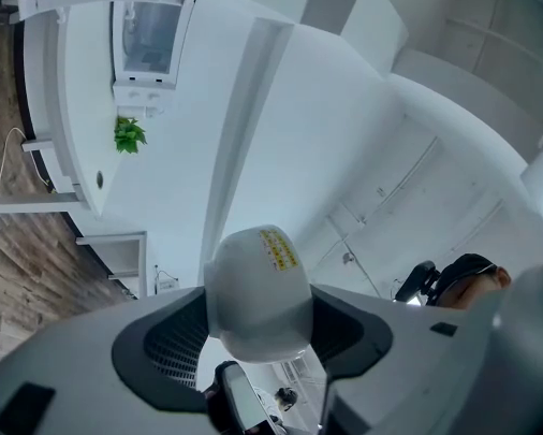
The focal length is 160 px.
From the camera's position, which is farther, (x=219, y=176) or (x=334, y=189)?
(x=334, y=189)

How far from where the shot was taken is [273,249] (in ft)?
0.28

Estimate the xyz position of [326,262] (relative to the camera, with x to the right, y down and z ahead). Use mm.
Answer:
(838, 687, 2383)

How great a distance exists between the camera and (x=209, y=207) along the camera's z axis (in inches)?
56.41

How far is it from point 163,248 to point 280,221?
1396mm

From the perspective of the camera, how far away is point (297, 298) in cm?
7.7

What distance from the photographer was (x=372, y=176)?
5.729 ft

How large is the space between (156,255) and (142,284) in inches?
24.07

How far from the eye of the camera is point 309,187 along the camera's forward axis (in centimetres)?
157.4

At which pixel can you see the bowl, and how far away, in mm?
(258, 288), 73 mm

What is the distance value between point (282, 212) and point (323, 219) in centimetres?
93.4

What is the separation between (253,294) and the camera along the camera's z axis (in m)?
0.07

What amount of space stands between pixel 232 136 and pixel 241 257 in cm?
109.9

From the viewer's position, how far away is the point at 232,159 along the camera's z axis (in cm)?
113.4

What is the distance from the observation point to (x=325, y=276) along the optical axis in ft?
7.91

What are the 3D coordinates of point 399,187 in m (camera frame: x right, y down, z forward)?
(1.402, -0.301, 1.510)

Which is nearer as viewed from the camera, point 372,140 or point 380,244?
point 372,140

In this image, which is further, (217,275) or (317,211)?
(317,211)
